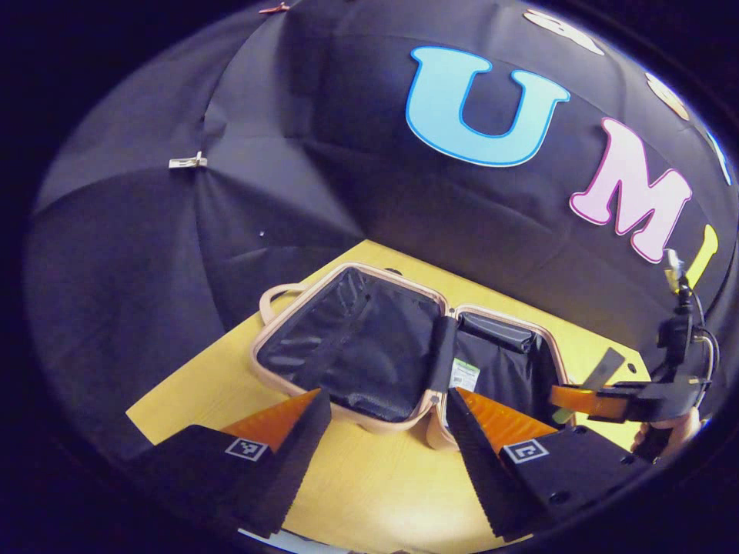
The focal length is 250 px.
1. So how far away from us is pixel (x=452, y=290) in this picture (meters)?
Around 0.600 meters.
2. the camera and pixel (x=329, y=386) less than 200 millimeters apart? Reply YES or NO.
NO.
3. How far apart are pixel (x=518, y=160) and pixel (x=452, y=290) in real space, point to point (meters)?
Around 0.389 meters.
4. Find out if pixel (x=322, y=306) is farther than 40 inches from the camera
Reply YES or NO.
NO.
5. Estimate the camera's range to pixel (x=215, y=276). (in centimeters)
Around 55.1 centimeters.
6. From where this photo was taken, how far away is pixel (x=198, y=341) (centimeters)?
Around 54.4 centimeters.
